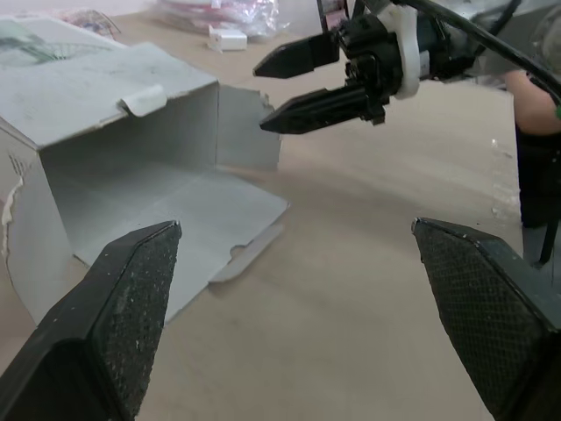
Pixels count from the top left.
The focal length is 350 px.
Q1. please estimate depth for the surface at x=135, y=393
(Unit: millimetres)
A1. Approximately 67 millimeters

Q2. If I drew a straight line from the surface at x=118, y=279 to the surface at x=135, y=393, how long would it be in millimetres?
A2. Approximately 23 millimeters

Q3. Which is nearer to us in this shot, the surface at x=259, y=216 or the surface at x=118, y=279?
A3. The surface at x=118, y=279

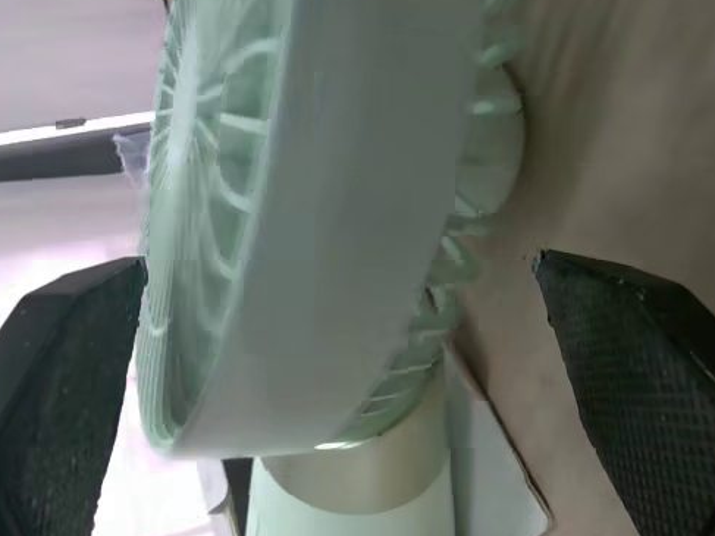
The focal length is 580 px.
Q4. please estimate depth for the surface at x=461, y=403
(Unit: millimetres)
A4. Approximately 220 millimeters

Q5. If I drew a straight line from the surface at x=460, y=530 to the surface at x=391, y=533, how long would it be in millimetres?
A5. Approximately 69 millimeters

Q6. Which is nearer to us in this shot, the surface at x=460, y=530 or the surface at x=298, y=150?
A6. The surface at x=298, y=150

